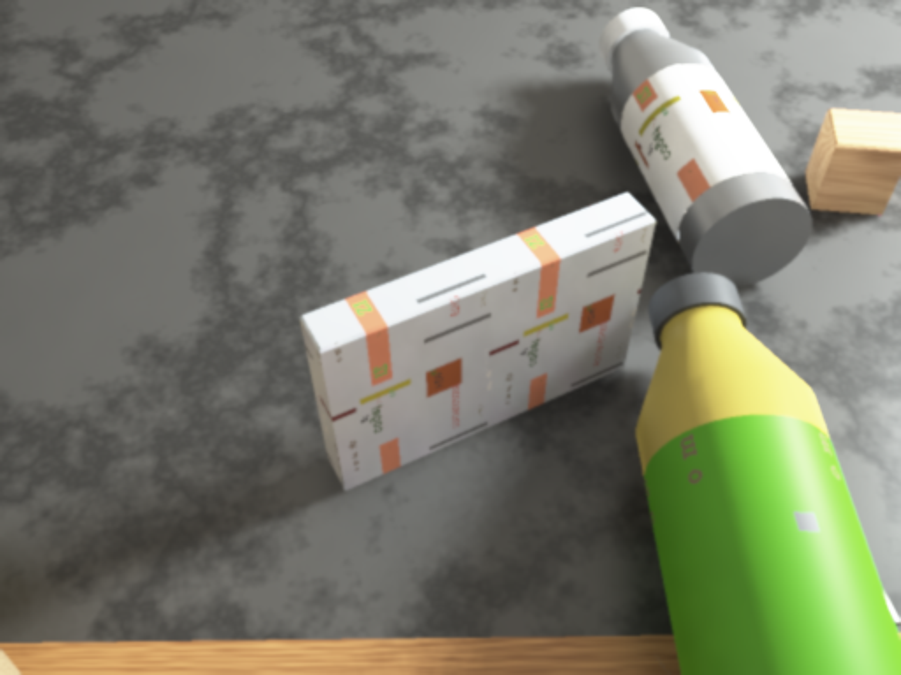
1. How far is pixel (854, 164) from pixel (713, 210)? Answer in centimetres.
About 7.8 cm.
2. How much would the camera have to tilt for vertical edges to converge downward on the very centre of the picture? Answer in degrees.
About 40 deg.
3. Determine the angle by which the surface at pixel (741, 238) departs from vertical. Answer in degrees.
About 0 deg.
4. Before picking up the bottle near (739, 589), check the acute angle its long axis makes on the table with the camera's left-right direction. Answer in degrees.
About 88 deg.
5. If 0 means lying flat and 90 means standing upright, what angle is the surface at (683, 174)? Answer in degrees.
About 55 deg.
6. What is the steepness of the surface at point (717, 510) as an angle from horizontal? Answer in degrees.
About 37 deg.
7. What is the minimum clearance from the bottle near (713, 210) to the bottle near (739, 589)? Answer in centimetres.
About 2.8 cm.
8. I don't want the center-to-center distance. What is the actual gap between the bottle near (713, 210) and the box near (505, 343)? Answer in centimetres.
About 4.0 cm.
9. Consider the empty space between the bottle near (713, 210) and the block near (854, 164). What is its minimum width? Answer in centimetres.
About 2.4 cm.
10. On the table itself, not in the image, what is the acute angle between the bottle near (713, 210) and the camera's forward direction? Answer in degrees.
About 11 deg.
